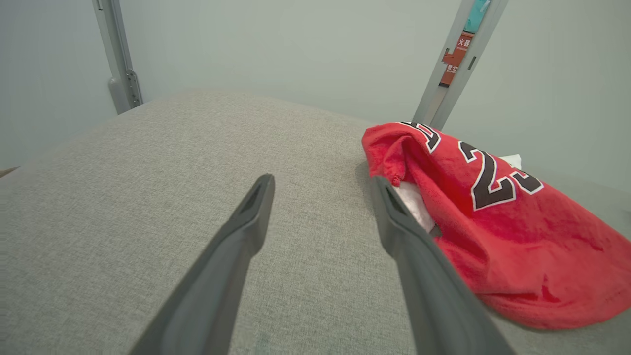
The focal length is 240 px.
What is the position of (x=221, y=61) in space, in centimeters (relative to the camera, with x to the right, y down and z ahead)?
(-30.0, -34.3, 75.2)

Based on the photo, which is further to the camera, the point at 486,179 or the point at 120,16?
the point at 120,16

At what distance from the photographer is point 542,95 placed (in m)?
0.640

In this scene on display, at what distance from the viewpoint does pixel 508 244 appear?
24.0 cm

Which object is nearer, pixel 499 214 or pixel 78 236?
pixel 78 236

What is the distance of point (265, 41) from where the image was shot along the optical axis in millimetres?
698

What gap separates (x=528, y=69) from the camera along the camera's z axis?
0.614 m

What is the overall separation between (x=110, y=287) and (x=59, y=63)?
70.4 centimetres

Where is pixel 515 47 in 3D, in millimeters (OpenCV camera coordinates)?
(514, -315, 593)

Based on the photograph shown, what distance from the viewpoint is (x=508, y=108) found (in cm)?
67.8

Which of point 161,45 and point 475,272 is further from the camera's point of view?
point 161,45

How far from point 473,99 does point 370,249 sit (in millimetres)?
672

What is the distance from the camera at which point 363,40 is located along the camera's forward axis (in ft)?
2.143

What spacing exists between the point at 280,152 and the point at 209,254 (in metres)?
0.260

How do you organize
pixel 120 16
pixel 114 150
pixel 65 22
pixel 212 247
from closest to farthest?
1. pixel 212 247
2. pixel 114 150
3. pixel 65 22
4. pixel 120 16

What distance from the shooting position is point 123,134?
0.312 metres

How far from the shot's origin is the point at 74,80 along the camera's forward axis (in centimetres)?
59.9

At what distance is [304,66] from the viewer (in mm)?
721

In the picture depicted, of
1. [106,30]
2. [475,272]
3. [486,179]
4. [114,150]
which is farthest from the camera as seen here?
[106,30]

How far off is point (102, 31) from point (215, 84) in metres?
0.325

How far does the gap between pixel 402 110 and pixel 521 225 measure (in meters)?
0.560

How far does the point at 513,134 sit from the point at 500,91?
15.1cm

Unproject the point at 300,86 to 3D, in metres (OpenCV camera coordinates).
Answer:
(-0.046, -0.262, 0.755)
